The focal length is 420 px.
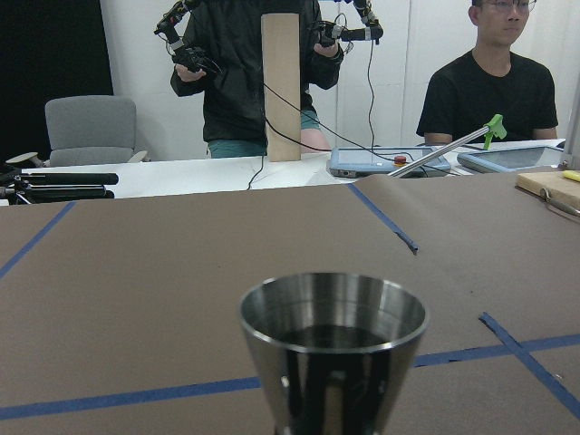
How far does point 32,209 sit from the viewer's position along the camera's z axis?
1.875 ft

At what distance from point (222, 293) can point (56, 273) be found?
0.558ft

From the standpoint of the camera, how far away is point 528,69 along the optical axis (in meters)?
1.499

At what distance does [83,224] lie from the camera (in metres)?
0.517

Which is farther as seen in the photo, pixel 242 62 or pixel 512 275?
pixel 242 62

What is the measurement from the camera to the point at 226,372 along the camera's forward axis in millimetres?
269

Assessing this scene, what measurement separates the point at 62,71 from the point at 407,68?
1897 millimetres

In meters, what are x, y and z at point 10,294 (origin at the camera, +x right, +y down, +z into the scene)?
(-0.245, 0.065, 0.367)

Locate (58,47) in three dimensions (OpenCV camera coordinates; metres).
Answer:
(-1.128, -0.839, 2.041)

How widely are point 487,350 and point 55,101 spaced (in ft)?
7.450

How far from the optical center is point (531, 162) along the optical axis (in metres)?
1.042

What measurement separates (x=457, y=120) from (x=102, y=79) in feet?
5.597

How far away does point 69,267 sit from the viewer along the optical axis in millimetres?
410

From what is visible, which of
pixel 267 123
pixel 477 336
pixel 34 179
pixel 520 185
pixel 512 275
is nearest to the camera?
pixel 477 336

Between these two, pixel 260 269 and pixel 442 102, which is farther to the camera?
pixel 442 102

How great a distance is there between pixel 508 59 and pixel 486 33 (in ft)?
0.447

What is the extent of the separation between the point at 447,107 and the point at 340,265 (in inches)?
50.42

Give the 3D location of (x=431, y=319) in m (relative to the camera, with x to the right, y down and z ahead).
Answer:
(0.107, 0.075, 0.318)

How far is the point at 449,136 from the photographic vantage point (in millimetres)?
1501

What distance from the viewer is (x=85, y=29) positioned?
2041mm

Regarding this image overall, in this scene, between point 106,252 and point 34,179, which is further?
point 34,179

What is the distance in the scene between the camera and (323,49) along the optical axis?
140.3cm

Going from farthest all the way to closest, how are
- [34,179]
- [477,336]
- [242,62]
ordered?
[242,62], [34,179], [477,336]
